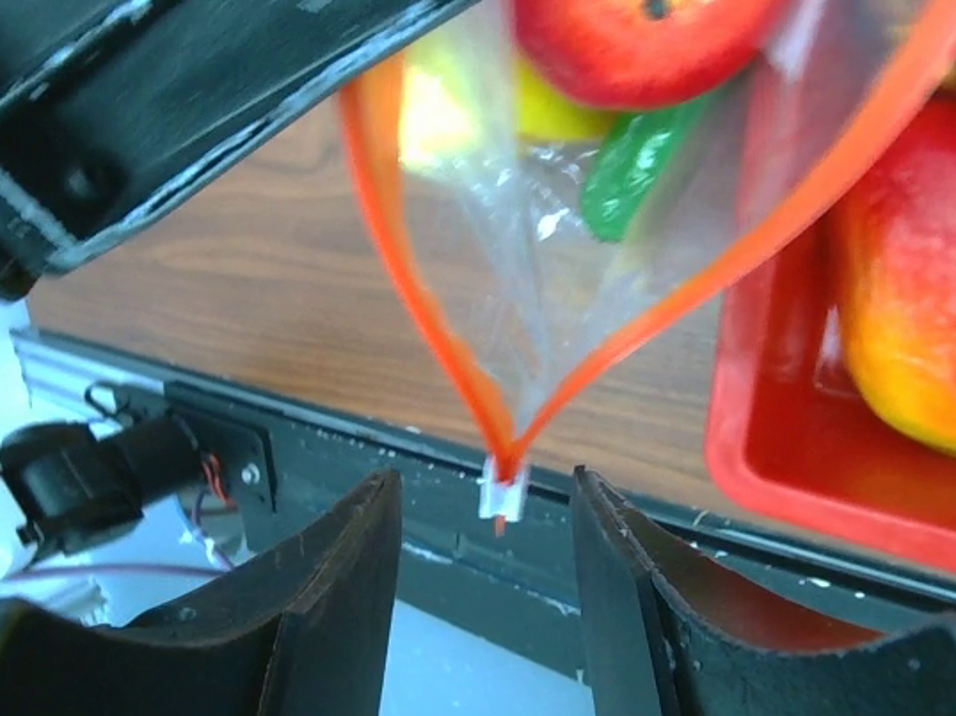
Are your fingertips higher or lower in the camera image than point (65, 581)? Higher
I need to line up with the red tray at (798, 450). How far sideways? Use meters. Right: 0.11 meters
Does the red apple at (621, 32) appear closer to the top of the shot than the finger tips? Yes
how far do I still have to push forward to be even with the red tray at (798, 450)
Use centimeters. 6 centimeters
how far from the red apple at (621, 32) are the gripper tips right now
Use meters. 0.10 meters
